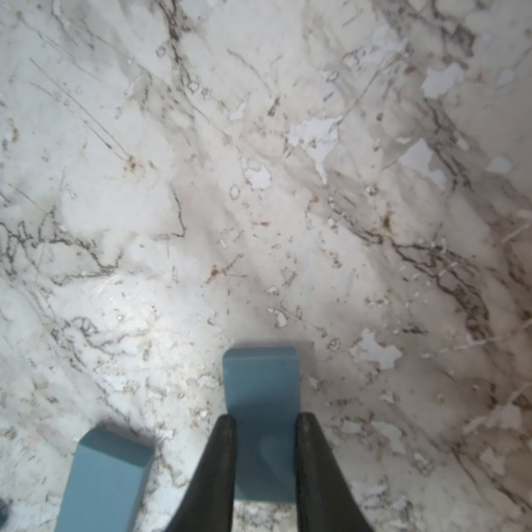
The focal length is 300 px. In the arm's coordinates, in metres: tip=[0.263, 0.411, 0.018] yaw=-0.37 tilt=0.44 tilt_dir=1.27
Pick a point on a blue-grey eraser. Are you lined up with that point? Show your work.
Blue-grey eraser: pixel (107, 481)
Where the gripper would land: (260, 434)
Offset right in the picture ≈ -0.052 m
Offset up in the picture ≈ -0.018 m
Picture right, in the arm's axes = (cos(yaw), sin(yaw)) = (cos(-0.37), sin(-0.37)) = (0.932, -0.362)
Picture up, in the arm's axes = (-sin(yaw), cos(yaw)) = (0.362, 0.932)
Move = offset right * picture right + offset up * picture up = -0.052 * (0.932, -0.362) + (-0.018) * (0.362, 0.932) = (-0.055, 0.002) m
New position = tip + move = (0.263, 0.411) + (-0.055, 0.002) = (0.208, 0.413) m
Distance to move = sqrt((-0.055)^2 + 0.002^2) = 0.055 m
Lined up (within 0.02 m)? 0.055 >= 0.02, so no
